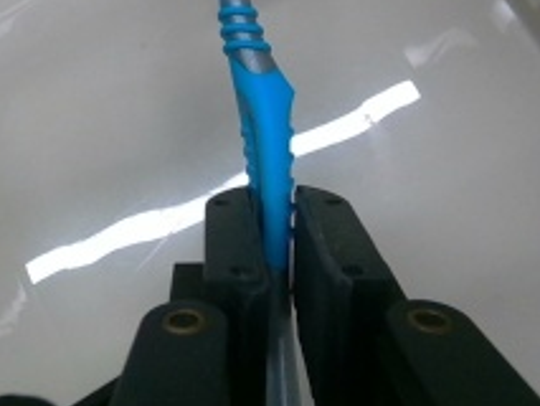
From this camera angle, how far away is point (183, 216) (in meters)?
0.14

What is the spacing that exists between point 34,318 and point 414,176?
0.338 ft

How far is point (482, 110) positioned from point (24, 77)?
122 mm

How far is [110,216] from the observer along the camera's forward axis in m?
0.14

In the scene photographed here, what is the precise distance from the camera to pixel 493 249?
138 millimetres

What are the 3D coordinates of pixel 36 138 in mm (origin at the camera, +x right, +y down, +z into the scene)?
(-63, -18, 144)

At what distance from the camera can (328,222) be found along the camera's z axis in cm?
8.7

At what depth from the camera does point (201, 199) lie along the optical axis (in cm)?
14.0

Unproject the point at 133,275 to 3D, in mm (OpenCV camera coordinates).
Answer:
(-35, 18, 138)

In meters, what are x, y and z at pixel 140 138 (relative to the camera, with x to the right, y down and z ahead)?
(-0.034, -0.017, 0.143)

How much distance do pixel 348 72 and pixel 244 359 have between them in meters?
0.09

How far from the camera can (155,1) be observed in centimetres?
14.9

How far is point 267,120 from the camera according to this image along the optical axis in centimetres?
8.9

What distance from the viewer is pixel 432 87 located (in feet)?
0.47

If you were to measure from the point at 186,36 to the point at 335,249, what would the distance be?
90 mm

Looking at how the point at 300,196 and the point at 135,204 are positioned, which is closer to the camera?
the point at 300,196

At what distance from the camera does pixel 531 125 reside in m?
0.14

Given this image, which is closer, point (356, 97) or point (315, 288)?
point (315, 288)

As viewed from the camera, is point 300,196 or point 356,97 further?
point 356,97

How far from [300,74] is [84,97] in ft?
0.19
